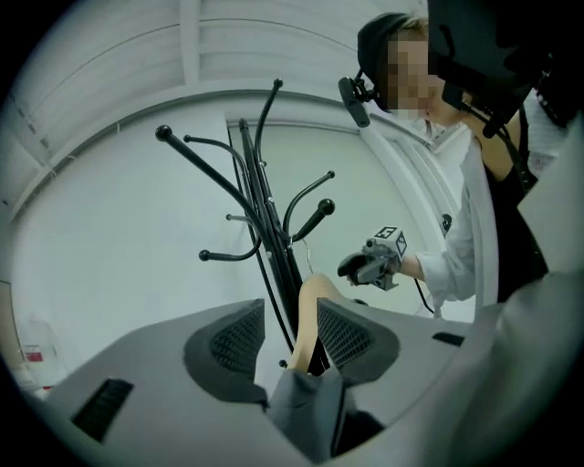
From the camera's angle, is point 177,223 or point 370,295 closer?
point 177,223

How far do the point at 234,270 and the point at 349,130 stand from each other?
2006 mm

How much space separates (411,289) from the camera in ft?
2.931

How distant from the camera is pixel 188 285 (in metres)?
0.425

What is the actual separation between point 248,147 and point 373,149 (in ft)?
5.933

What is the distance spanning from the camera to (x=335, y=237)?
2.785ft

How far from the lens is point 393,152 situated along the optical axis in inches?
50.35

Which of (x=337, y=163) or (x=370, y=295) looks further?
(x=337, y=163)

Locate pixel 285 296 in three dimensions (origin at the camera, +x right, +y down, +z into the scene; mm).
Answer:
(-11, 107, 217)

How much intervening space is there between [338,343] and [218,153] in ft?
2.952

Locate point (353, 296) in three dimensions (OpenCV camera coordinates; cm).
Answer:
(37.1, 38.8, 74.5)

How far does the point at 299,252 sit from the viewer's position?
0.755 metres

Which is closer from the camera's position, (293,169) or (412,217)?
(293,169)

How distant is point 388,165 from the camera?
132.8 cm

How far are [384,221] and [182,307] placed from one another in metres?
1.405

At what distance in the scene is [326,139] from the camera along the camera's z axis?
1.231m

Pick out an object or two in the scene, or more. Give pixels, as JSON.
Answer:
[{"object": "hanger", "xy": [306, 311]}]

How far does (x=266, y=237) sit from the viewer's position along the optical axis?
22.6cm
